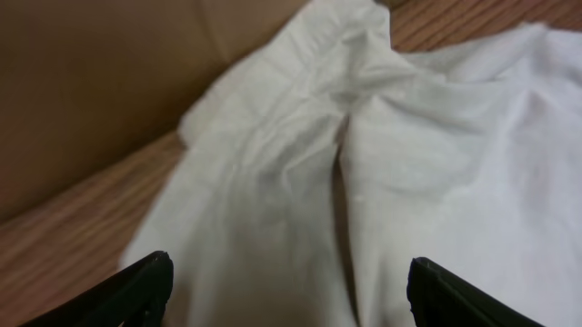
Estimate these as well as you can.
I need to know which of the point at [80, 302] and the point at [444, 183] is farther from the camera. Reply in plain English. That's the point at [444, 183].
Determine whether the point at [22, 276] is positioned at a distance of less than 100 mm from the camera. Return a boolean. false
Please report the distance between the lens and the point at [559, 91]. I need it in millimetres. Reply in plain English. Depth: 187 mm.
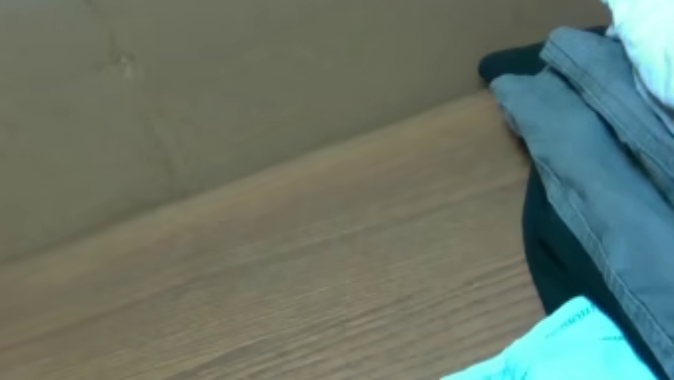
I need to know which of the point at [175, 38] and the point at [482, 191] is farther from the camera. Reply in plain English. That's the point at [175, 38].
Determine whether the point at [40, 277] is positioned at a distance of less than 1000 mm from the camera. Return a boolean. true
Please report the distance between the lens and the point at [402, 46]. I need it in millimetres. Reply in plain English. Depth: 626 mm.
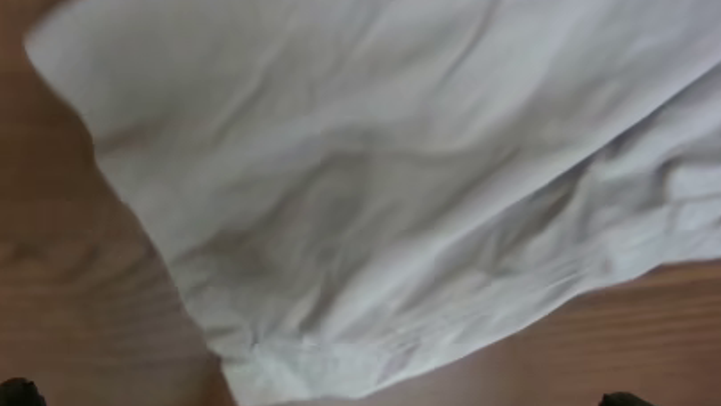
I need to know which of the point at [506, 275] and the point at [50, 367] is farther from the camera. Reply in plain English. That's the point at [50, 367].
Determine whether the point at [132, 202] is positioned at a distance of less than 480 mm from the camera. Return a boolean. true
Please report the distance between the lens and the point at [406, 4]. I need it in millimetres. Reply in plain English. Depth: 275 mm.
